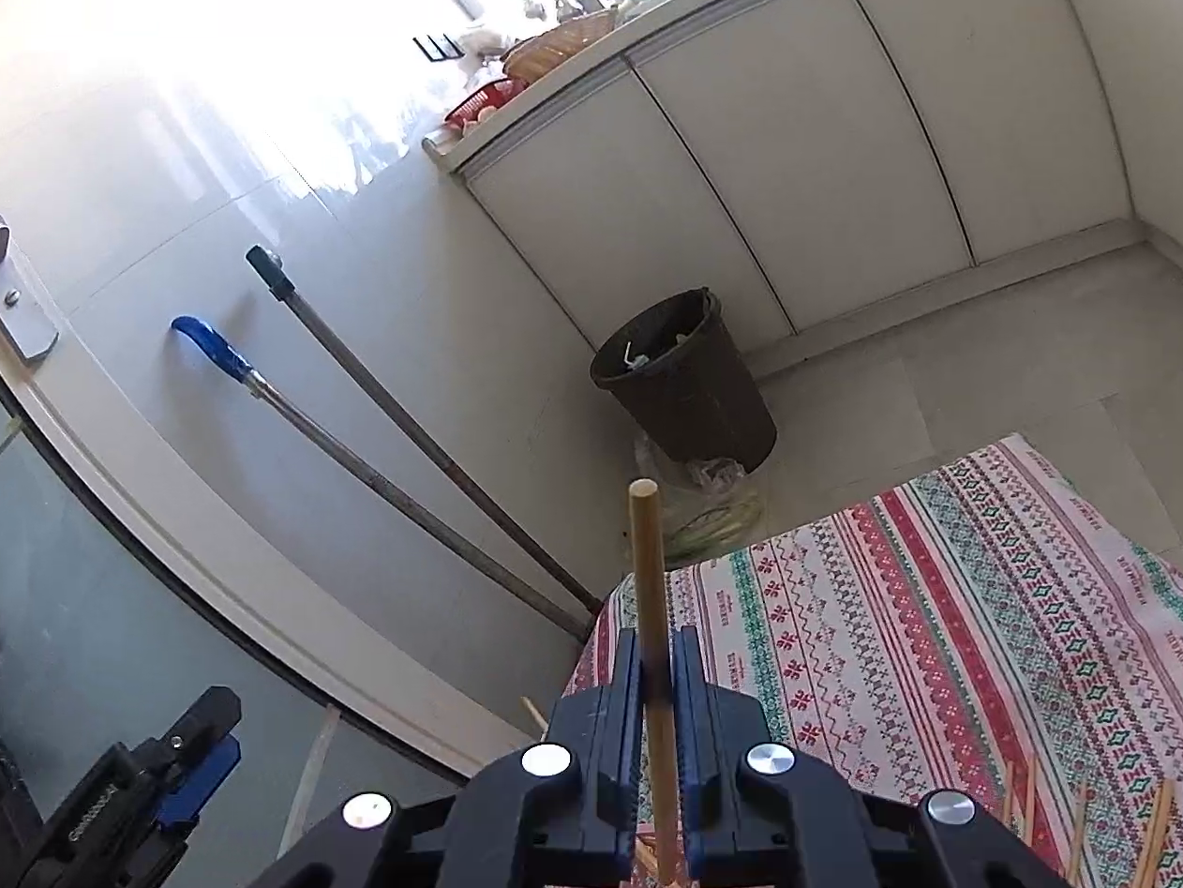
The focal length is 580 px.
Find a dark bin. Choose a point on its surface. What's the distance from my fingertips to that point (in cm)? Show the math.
Where the fingertips would meet: at (663, 665), depth ≈ 12.9 cm
Dark bin: at (696, 400), depth ≈ 94.8 cm
Ahead = object depth - fingertip depth = 94.8 - 12.9 = 81.9 cm
Right of the fingertips ≈ 6.2 cm
Down from the fingertips ≈ -21.1 cm
Straight-line distance = sqrt(ahead^2 + right^2 + down^2) = sqrt(81.9^2 + 6.2^2 + (-21.1)^2) = 84.8 cm
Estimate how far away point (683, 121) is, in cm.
84.5
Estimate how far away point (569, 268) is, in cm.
108.7
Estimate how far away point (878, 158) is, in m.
0.835
